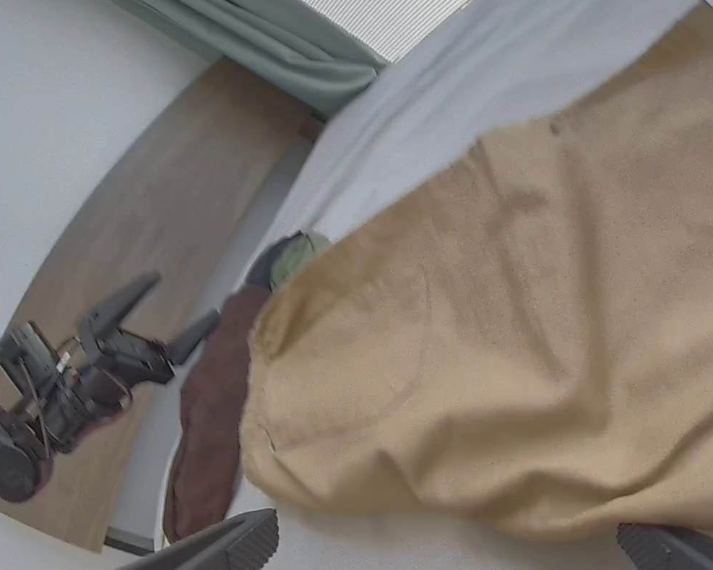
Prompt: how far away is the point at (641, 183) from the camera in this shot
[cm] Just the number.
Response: 14.3

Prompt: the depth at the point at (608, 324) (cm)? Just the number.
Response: 13.1

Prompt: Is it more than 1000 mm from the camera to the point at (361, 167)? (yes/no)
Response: no

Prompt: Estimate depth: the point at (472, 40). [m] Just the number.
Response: 0.557

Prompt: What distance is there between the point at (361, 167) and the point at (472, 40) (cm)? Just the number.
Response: 28.8

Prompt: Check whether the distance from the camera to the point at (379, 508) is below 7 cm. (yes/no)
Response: no

